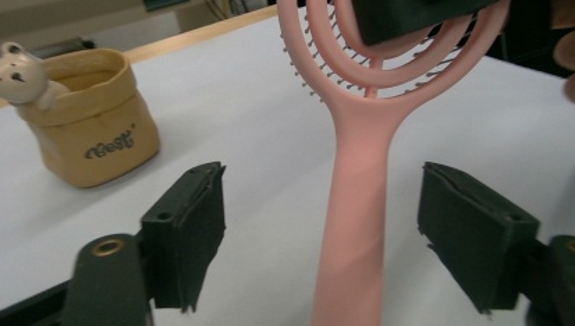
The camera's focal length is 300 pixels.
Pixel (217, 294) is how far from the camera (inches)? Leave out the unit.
6.9
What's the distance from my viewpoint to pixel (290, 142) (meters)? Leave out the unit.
0.269
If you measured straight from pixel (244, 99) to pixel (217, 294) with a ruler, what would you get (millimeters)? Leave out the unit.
204
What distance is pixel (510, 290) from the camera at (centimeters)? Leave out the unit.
6.8
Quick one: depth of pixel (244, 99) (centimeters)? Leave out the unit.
32.1
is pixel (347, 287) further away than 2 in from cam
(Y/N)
Y
